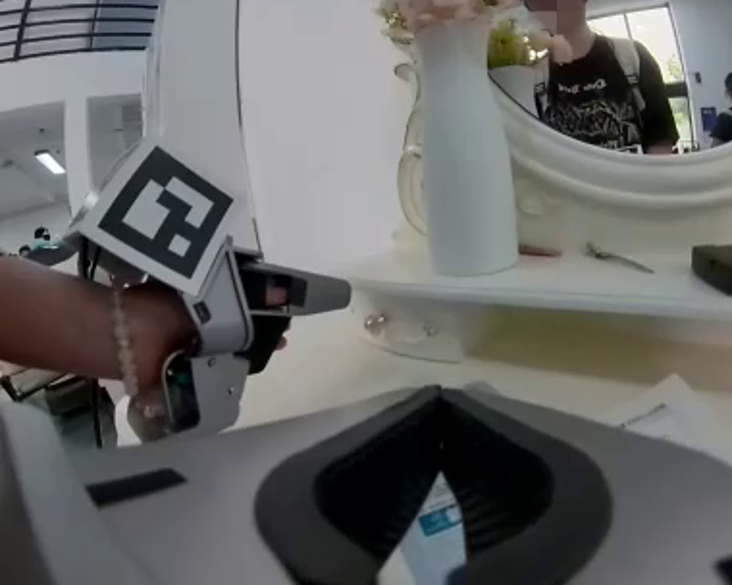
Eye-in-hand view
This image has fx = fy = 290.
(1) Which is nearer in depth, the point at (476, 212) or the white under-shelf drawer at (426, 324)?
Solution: The point at (476, 212).
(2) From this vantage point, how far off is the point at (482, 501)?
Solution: About 0.082 m.
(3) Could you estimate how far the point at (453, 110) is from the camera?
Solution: About 0.215 m.
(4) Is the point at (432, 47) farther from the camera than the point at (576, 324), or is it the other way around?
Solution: The point at (576, 324).
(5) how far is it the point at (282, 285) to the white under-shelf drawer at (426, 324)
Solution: About 0.144 m.
